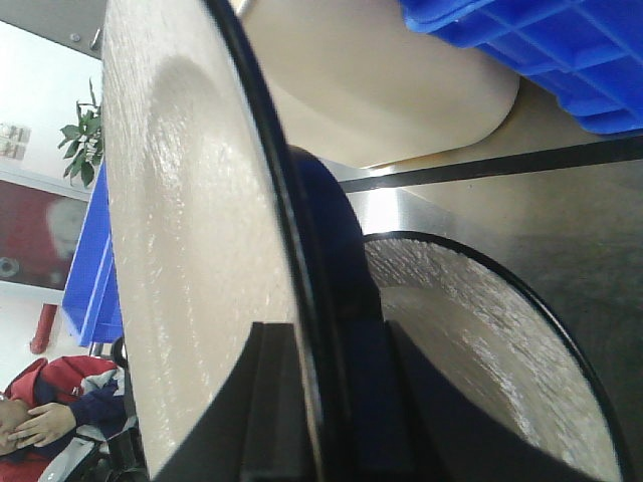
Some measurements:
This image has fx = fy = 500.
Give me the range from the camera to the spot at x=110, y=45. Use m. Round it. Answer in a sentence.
The spot at x=110, y=45 has a depth from the camera of 0.20 metres.
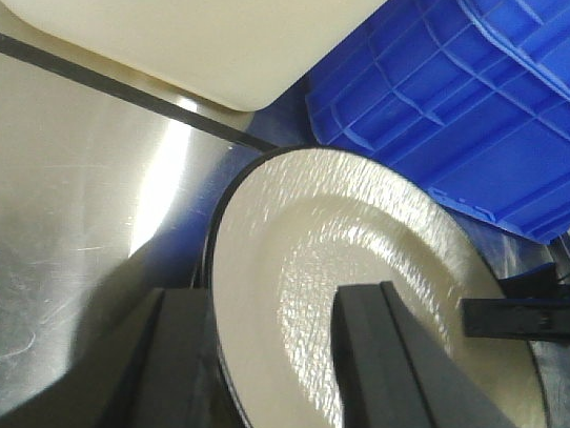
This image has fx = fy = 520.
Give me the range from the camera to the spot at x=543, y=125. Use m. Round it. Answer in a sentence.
The spot at x=543, y=125 has a depth from the camera of 0.45 metres.
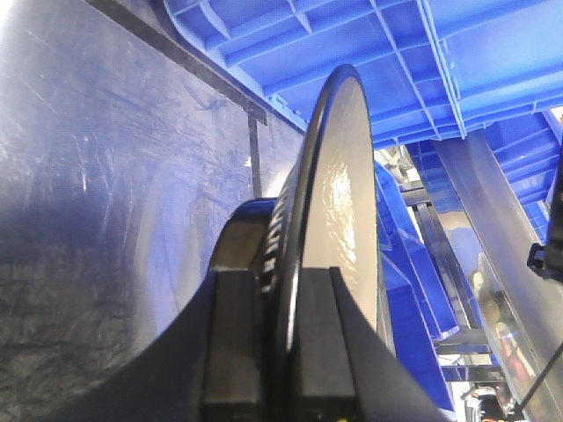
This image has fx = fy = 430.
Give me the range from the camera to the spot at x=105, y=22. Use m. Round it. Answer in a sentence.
The spot at x=105, y=22 has a depth from the camera of 0.27 metres.
